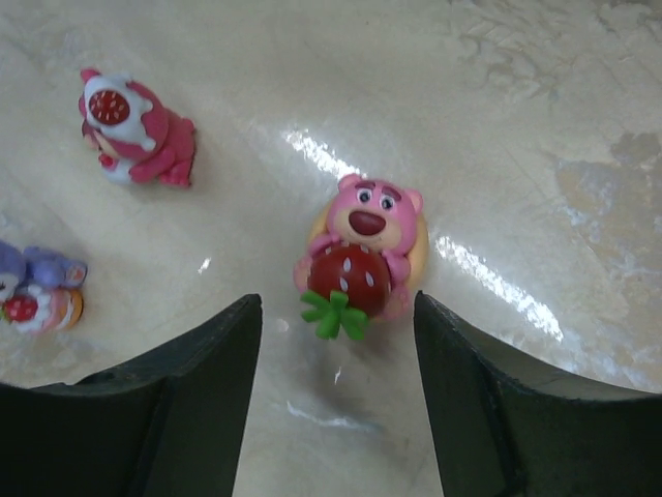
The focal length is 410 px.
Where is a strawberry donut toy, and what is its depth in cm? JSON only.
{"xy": [359, 273], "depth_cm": 13.8}
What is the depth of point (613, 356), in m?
0.172
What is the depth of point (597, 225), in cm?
17.7
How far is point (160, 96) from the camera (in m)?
0.215
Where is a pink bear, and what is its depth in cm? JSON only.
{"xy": [373, 212], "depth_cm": 15.5}
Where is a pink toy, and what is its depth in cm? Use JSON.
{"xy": [146, 144], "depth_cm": 16.7}
